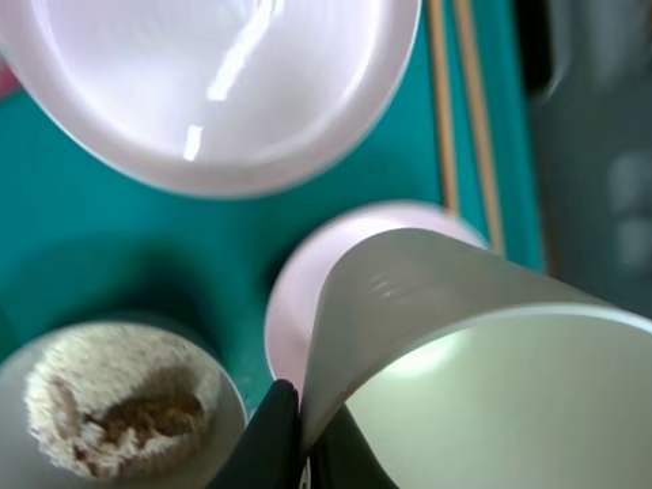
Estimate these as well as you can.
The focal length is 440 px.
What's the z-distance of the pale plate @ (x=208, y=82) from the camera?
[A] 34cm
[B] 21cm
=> B
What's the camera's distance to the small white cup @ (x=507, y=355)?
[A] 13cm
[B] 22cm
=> A
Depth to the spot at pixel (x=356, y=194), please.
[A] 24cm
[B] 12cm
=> A
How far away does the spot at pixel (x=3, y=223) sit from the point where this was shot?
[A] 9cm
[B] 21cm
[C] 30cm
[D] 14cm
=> B
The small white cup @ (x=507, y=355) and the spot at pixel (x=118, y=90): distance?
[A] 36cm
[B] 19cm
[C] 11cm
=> B
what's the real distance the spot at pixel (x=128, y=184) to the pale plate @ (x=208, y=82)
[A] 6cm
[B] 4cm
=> A
